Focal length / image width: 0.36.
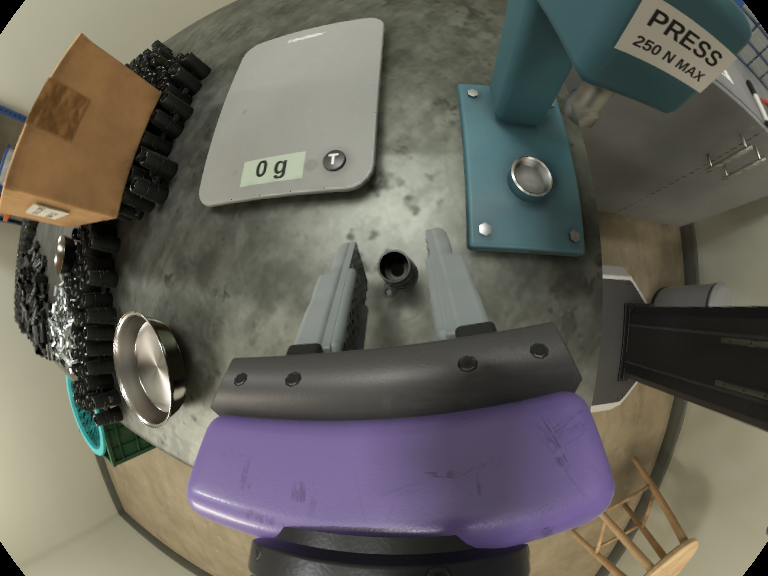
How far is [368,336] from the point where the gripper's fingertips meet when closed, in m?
0.070

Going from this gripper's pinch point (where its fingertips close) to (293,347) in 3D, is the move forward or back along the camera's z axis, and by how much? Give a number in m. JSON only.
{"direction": "back", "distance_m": 0.065}

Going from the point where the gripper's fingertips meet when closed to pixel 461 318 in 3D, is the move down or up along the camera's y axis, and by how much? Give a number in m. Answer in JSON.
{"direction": "down", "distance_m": 0.027}

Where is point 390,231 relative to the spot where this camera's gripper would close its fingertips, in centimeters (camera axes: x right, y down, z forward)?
(-0.1, -2.4, 4.5)

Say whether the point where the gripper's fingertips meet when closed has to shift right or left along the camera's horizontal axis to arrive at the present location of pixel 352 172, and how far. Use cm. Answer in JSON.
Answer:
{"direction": "left", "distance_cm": 2.9}

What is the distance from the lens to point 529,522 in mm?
29

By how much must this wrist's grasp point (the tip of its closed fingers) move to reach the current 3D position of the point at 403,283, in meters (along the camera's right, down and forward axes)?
(0.005, 0.014, 0.007)

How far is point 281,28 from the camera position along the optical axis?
0.771ft

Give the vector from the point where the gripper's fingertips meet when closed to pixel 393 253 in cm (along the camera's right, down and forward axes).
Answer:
(-0.1, -0.2, 0.1)

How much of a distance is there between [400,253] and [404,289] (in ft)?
0.128

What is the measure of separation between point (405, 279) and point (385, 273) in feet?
0.067

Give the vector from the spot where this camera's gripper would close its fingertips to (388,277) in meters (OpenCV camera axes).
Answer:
(-0.003, 0.011, 0.014)

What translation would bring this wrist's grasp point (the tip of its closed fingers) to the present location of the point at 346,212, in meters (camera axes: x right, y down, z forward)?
(-0.034, -0.040, 0.051)

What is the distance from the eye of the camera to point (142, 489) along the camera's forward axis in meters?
1.235

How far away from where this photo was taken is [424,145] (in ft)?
0.645

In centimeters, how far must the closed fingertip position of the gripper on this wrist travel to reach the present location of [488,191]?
8.5

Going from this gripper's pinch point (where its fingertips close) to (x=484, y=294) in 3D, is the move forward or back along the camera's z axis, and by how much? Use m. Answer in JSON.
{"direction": "forward", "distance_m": 0.032}

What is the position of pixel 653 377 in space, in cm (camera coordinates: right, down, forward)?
(72.5, 24.1, 46.6)

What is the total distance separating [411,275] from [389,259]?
0.017 m

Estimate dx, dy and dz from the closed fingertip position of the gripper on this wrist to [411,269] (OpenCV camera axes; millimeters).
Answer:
(9, 7, 0)
